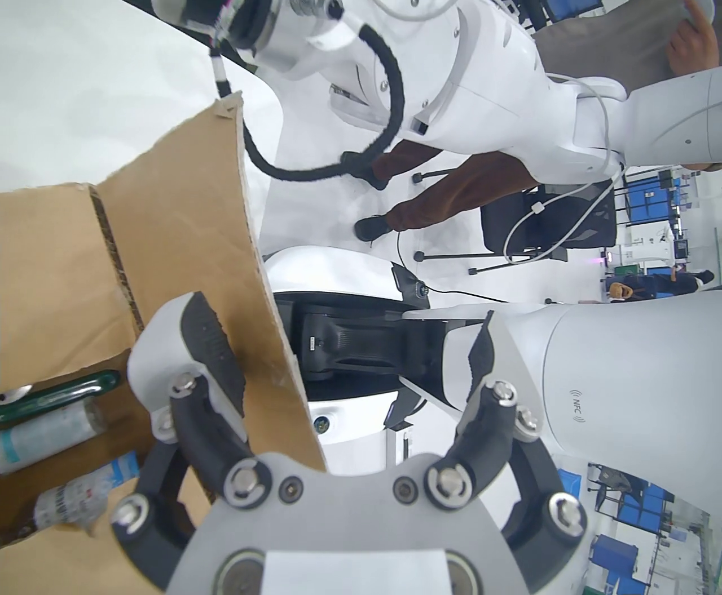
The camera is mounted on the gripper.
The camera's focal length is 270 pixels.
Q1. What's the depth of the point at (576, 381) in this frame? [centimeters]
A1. 30.6 cm.

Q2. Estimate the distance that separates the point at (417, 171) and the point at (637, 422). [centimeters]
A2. 153.0 cm.

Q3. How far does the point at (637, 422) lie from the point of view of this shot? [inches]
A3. 10.1 in.

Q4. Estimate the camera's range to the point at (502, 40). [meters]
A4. 0.175 m.

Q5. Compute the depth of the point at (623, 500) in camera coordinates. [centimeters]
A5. 364.0 cm.

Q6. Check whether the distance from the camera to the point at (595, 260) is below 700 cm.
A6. Yes.

